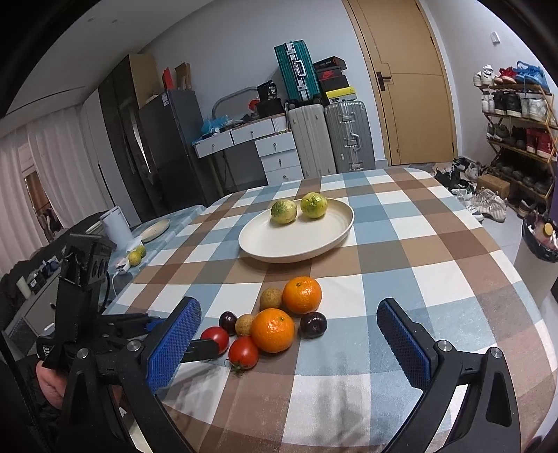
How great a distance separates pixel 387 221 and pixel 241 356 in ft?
0.997

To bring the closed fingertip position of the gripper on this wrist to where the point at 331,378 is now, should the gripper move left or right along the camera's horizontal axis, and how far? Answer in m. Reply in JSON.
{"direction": "right", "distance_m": 0.035}

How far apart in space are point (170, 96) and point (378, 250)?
2.360 m

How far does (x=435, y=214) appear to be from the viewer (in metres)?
0.317

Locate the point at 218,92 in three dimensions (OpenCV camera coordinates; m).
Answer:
(-0.803, -1.701, 1.914)

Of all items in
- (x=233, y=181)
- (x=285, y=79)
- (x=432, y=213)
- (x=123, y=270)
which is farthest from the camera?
(x=233, y=181)

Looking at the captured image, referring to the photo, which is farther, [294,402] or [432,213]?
[432,213]

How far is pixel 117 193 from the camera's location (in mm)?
2384

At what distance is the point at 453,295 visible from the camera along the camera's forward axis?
17.8 centimetres

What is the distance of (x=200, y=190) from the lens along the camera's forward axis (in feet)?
6.868

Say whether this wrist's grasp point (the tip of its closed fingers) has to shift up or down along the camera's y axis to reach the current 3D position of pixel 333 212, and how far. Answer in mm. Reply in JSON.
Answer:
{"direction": "up", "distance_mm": 90}

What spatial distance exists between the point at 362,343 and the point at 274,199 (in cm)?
46.5

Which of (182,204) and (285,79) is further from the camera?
(182,204)

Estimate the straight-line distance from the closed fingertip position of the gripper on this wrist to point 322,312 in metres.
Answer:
0.106

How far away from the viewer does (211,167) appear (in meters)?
2.126

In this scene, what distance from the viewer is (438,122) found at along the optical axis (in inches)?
65.48

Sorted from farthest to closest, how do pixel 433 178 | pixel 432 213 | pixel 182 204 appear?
pixel 182 204, pixel 433 178, pixel 432 213

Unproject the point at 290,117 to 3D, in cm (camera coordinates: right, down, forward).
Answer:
(1.3, -104.8, 159.8)

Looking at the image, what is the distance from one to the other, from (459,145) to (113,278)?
3.159m

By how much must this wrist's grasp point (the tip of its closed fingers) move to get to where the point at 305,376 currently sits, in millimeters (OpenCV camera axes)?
(13, 82, 32)

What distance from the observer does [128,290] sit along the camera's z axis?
360 mm

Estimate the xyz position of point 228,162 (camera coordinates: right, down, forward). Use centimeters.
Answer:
(-70.5, -93.4, 233.8)

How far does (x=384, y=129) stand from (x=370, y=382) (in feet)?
7.843

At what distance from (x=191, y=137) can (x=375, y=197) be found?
2163mm

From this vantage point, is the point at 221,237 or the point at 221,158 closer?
the point at 221,237

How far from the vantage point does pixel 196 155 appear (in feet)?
6.472

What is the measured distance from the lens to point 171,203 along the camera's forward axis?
90.49 inches
